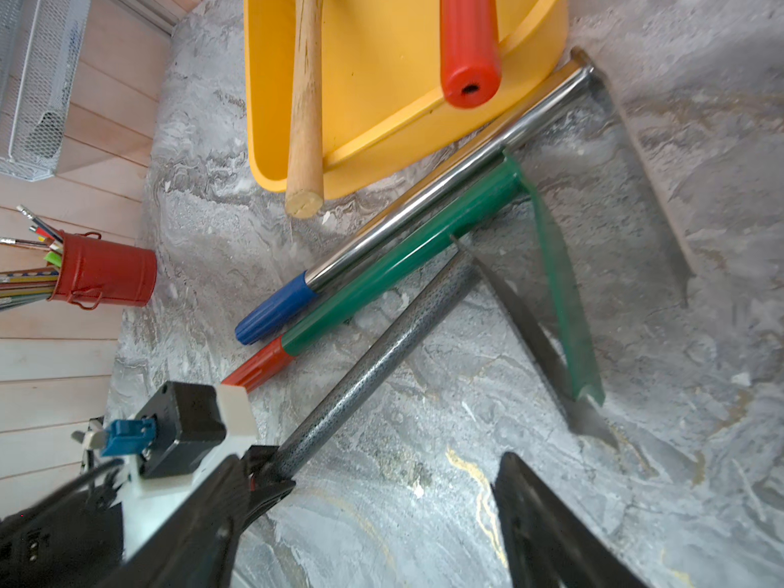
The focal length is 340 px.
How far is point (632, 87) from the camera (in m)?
0.195
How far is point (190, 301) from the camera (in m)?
0.472
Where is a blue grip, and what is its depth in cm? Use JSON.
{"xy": [296, 294], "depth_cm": 30.9}
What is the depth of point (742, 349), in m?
0.157
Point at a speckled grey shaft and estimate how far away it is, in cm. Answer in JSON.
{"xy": [454, 280], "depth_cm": 22.0}
